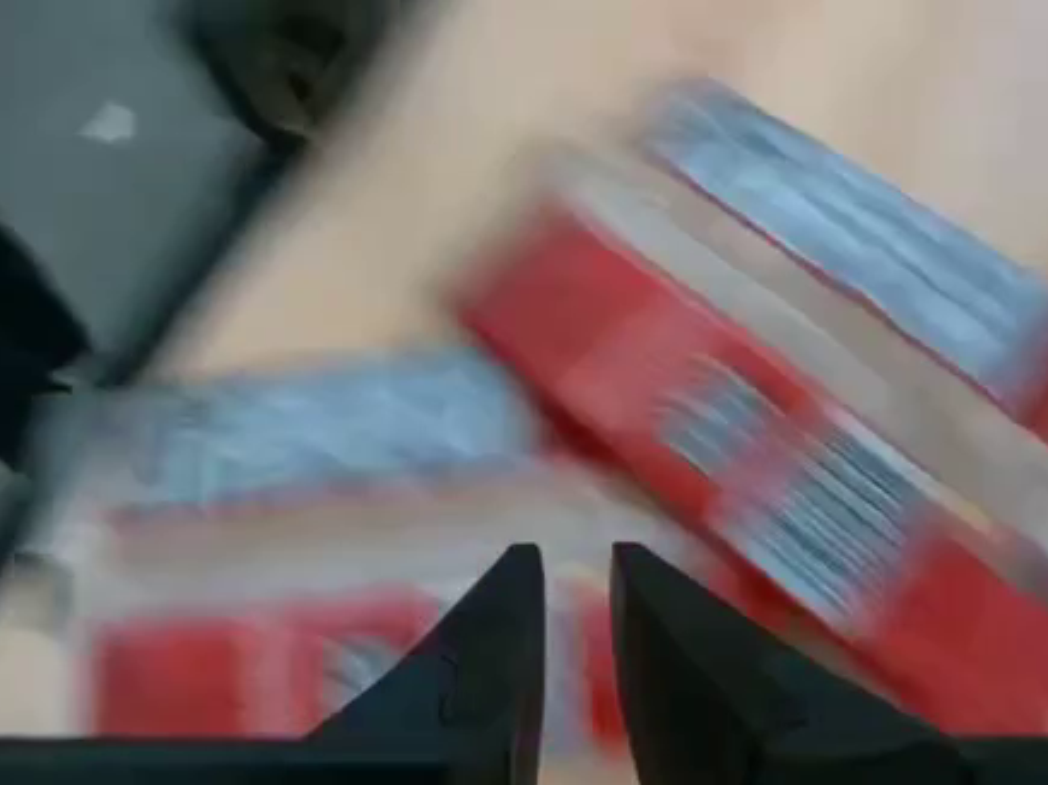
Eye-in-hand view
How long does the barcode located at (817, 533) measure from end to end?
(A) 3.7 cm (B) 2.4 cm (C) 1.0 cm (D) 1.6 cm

A

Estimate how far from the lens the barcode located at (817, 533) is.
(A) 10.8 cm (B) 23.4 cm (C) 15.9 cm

C

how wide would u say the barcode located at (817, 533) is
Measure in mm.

26 mm

